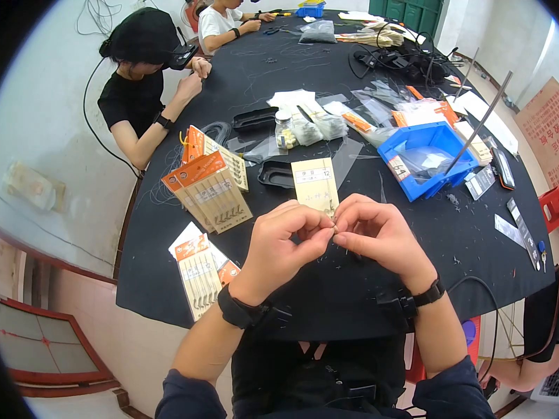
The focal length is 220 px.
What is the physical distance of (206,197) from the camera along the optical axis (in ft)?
1.042

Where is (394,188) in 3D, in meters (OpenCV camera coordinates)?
(0.216, -0.043, 0.364)

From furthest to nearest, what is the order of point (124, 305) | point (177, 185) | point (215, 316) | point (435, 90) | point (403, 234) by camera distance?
point (435, 90), point (124, 305), point (177, 185), point (215, 316), point (403, 234)

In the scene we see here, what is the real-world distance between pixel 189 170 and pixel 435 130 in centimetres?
46.7

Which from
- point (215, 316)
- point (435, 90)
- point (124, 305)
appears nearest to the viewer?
point (215, 316)

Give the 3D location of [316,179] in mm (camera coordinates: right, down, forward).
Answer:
(61, -50, 353)

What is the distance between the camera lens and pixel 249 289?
231 mm

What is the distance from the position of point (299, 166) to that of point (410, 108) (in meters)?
0.390

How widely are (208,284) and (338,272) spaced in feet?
0.699

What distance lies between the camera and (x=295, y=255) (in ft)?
0.738

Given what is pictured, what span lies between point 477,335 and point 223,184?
2.974ft

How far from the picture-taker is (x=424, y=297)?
0.207m

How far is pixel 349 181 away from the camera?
1.262 ft

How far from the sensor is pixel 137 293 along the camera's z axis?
331 mm

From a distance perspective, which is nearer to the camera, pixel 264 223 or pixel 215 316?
pixel 264 223

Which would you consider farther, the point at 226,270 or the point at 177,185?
the point at 226,270

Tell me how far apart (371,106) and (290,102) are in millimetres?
204

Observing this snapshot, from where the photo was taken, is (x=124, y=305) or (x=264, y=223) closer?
(x=264, y=223)

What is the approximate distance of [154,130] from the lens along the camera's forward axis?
1.539ft

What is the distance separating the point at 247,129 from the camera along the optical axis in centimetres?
47.0

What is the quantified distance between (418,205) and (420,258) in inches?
6.81

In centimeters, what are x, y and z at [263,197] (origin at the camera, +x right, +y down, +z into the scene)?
(-2.9, -2.2, 39.1)

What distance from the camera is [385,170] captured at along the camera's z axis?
1.257ft
